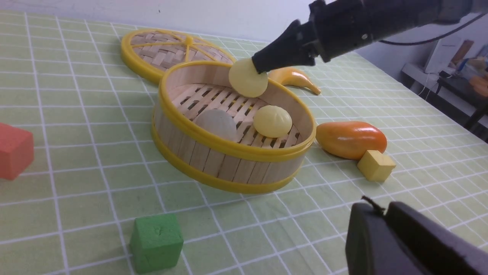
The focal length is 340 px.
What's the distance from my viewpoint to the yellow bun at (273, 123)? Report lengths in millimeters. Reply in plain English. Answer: The distance from the camera to the yellow bun at (273, 123) is 456 mm.
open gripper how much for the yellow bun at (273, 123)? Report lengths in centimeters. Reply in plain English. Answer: A gripper closing on the yellow bun at (273, 123) needs an opening of about 5.2 cm.
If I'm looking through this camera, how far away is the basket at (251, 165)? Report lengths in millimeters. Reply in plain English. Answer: The distance from the camera to the basket at (251, 165) is 385 mm.
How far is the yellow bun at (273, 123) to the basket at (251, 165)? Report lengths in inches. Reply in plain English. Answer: The distance separating the yellow bun at (273, 123) and the basket at (251, 165) is roughly 3.6 in.
